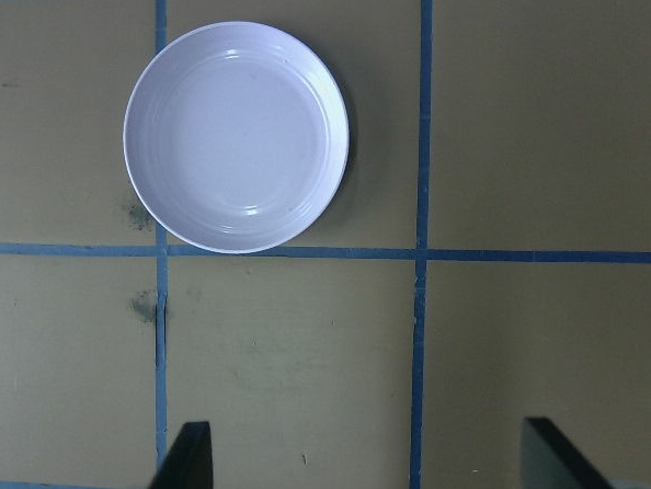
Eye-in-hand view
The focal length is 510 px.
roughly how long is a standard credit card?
about 8.6 cm
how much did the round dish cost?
can't tell from the photo
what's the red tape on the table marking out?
The tape is blue, not red, and it marks out a grid of rectangles.
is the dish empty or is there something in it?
it's empty
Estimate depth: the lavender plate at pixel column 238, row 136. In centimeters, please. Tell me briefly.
46.2 cm, roughly.
